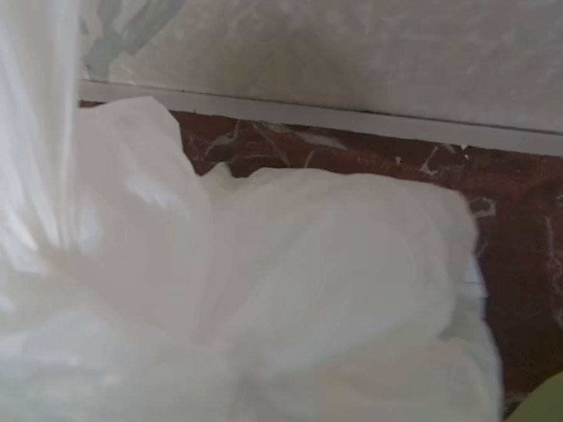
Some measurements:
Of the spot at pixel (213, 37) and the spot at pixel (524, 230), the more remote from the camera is the spot at pixel (524, 230).
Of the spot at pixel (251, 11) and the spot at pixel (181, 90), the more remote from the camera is the spot at pixel (181, 90).
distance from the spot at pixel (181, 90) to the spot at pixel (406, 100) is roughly 17 centimeters
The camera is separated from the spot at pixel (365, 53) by 30 centimeters.
